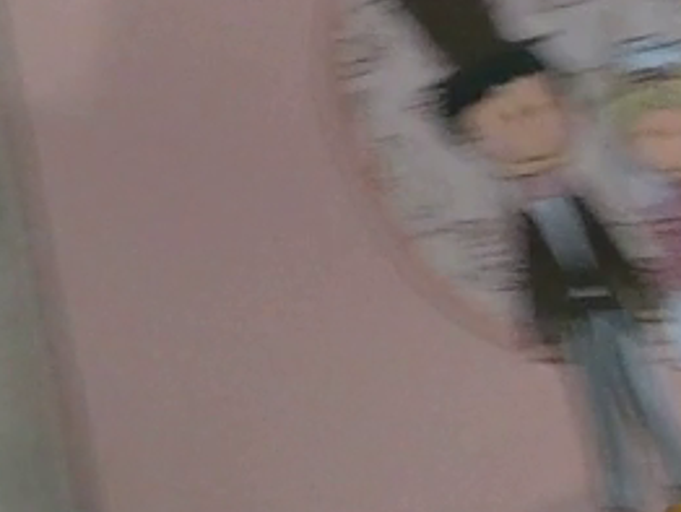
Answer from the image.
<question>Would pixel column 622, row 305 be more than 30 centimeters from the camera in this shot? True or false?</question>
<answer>False.</answer>
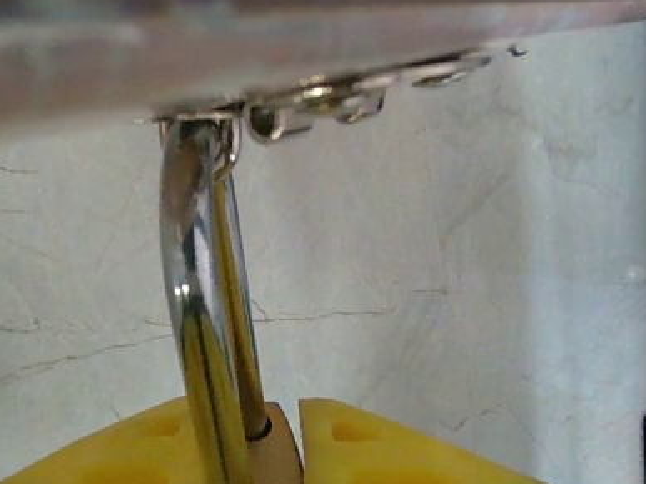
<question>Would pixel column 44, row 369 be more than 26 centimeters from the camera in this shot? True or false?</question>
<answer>False.</answer>
